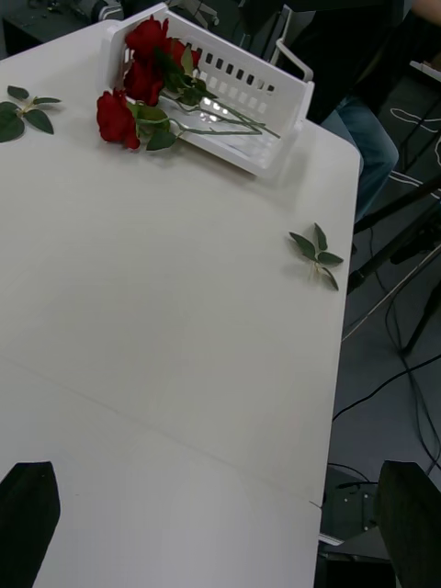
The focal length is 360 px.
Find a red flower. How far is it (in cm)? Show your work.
Position in the image: (114, 119)
Endpoints: (98, 125), (132, 117)
Apparent size = sqrt((132 - 98)^2 + (125 - 117)^2) = 35 px
Physical size: about 5.8 cm
Depth = focal length * physical size / apparent size = 360 * 5.8 / 35 = 59.7 cm
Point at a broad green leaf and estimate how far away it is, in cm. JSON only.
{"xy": [39, 119], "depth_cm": 58.2}
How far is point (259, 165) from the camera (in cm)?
66.0
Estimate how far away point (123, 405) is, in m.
0.375
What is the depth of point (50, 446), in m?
0.332
